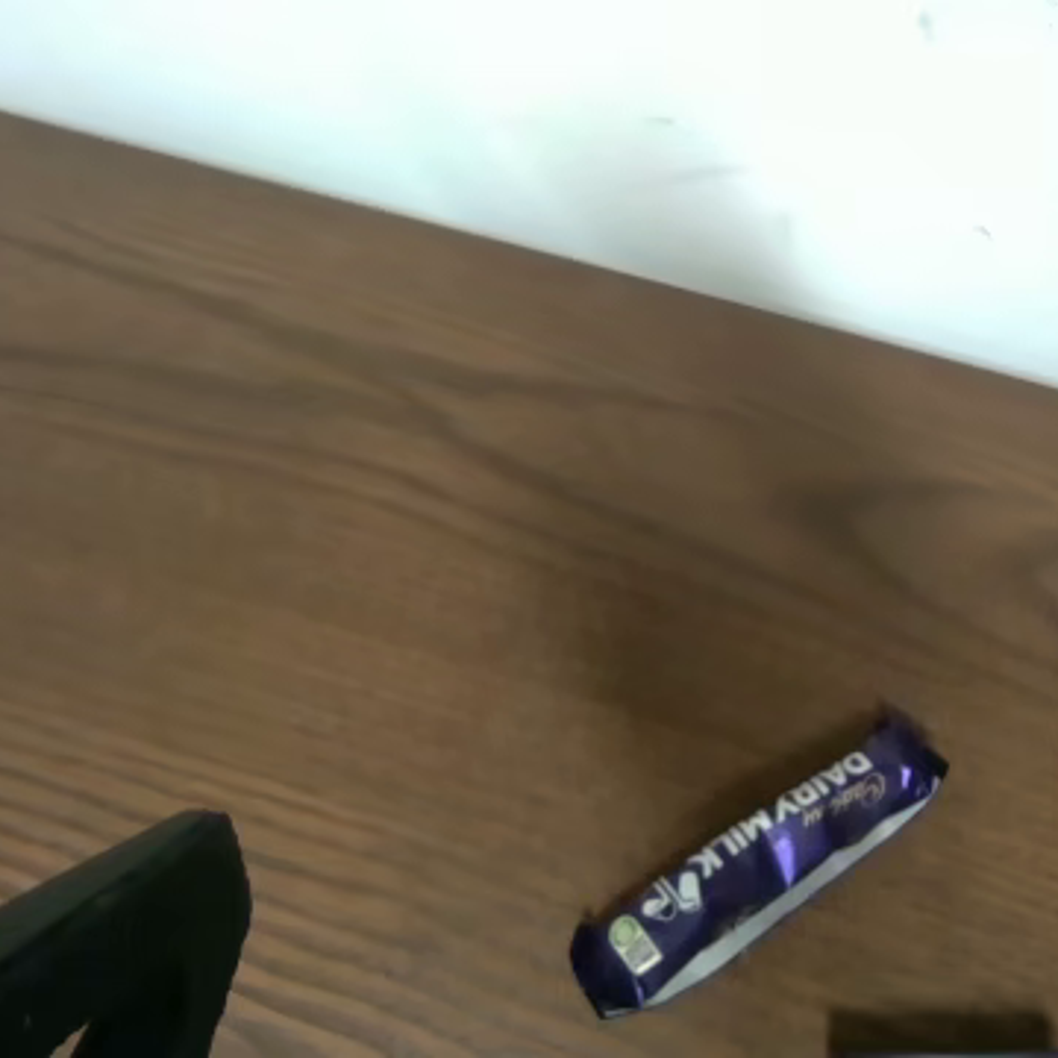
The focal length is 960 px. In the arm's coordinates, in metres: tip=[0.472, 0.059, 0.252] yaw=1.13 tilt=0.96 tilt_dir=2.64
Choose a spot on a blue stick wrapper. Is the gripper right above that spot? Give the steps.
Blue stick wrapper: pixel (645, 953)
Spot straight below the gripper: (604, 993)
Offset right in the image ≈ 0.013 m
Offset up in the image ≈ 0.012 m
Image right, in the arm's axes = (cos(yaw), sin(yaw)) = (cos(1.13), sin(1.13)) = (0.427, 0.904)
Image up, in the arm's axes = (-sin(yaw), cos(yaw)) = (-0.904, 0.427)
Move = offset right × image right + offset up × image up = 0.013 × (0.427, 0.904) + 0.012 × (-0.904, 0.427) = (-0.005, 0.017) m
Target = tip + move = (0.472, 0.059) + (-0.005, 0.017) = (0.467, 0.076) m
Distance to move = √((-0.005)² + 0.017²) = 0.018 m
Lined up (within 0.02 m)? 0.018 < 0.02, so yes
